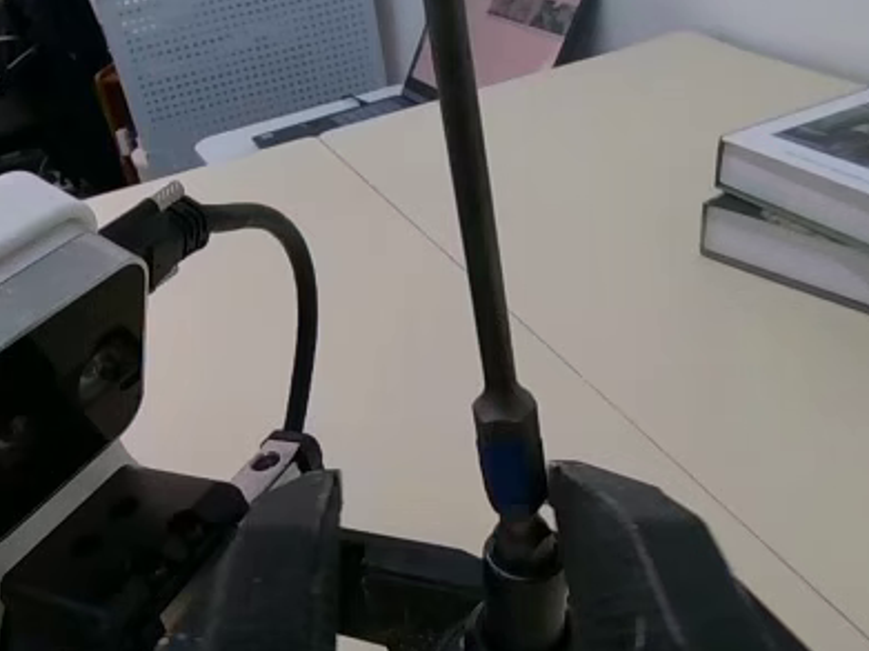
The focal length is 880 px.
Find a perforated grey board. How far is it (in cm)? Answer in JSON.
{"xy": [214, 27], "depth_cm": 138.1}
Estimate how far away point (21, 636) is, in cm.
15.8
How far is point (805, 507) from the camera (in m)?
0.340
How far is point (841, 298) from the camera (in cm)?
43.7
